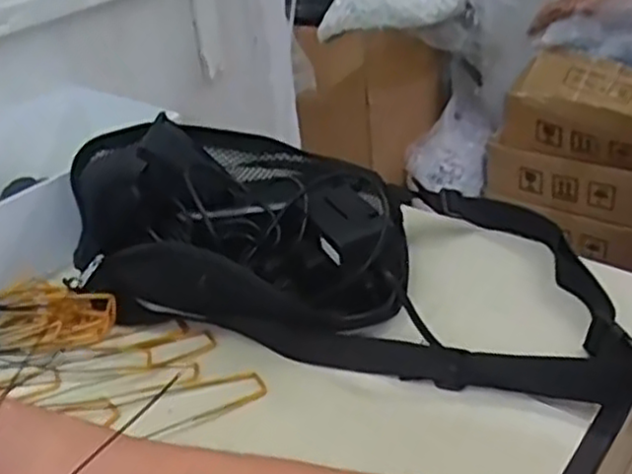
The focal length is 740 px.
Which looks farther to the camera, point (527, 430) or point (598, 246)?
point (598, 246)

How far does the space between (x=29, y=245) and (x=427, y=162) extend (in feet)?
4.002

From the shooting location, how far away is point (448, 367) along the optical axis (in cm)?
47.0

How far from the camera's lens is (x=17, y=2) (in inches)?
27.74

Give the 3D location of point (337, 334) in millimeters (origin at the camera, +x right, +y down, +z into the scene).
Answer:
(15, 67, 509)

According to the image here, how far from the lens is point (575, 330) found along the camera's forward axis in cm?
51.0

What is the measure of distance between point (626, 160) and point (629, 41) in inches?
9.05

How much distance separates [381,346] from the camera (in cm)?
49.1

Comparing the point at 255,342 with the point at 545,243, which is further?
the point at 545,243

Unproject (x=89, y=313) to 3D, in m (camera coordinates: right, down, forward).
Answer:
(-0.164, 0.056, 0.545)

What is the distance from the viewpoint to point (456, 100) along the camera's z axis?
179.4 cm

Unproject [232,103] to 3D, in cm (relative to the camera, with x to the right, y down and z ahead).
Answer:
(-10.4, -16.5, 93.8)

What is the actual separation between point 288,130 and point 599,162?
75.5 centimetres

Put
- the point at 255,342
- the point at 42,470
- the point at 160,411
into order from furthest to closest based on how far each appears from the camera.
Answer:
the point at 255,342
the point at 160,411
the point at 42,470

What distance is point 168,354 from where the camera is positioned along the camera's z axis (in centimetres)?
51.8

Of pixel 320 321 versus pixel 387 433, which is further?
pixel 320 321

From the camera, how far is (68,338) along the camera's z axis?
20.92 inches

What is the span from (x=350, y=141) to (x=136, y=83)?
0.835 metres

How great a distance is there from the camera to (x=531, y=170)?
157.9 centimetres

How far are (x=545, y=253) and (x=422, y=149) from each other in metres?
1.135

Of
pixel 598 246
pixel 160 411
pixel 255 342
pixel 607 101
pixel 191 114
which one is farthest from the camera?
pixel 598 246

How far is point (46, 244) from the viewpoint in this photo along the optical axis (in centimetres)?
60.6

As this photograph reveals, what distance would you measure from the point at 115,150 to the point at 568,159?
1.131 m
